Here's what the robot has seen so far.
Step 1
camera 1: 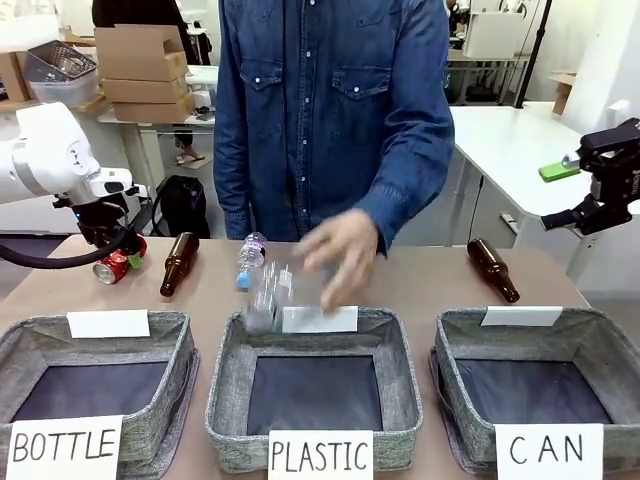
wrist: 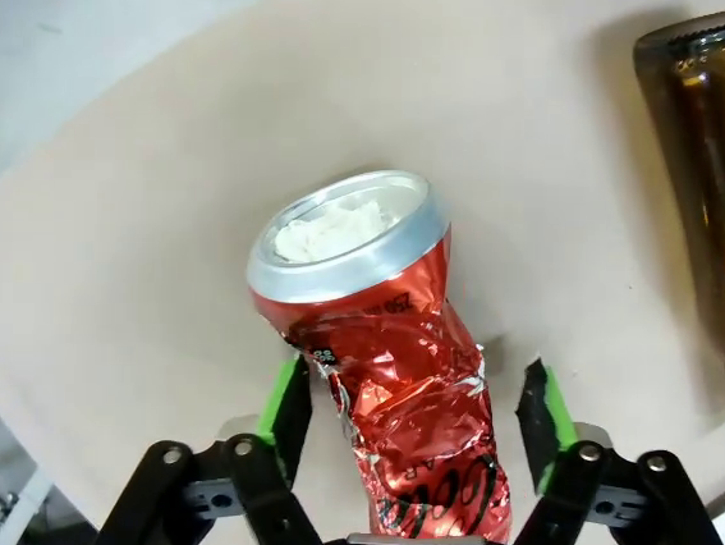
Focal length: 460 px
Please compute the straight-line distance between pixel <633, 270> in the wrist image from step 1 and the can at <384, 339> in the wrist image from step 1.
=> 9.8 centimetres.
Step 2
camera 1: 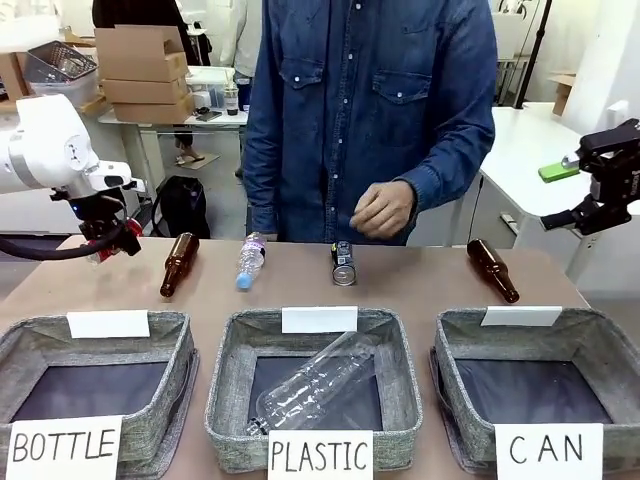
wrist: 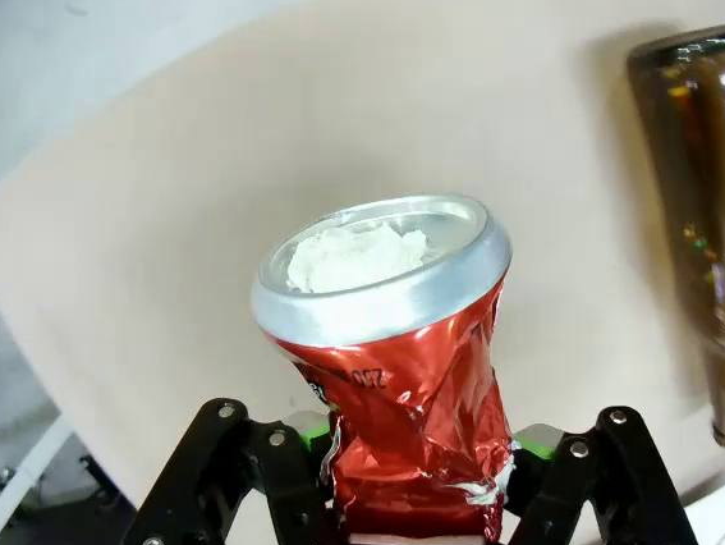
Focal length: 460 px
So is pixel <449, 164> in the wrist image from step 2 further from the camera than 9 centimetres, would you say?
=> Yes.
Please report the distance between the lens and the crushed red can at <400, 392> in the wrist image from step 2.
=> 8.9 centimetres.
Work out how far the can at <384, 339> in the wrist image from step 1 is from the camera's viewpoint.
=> 11.0 centimetres.
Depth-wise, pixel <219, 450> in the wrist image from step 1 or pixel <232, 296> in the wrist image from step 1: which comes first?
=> Pixel <219, 450> in the wrist image from step 1.
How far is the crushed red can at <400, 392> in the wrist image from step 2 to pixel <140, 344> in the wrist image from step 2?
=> 14.4 centimetres.
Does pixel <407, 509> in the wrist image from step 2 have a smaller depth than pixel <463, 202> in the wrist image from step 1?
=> Yes.
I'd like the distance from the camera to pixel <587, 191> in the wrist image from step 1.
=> 13.5 centimetres.
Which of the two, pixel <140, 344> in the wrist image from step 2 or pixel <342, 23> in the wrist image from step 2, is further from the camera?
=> Pixel <140, 344> in the wrist image from step 2.
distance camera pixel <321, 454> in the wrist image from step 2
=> 10.9 centimetres.
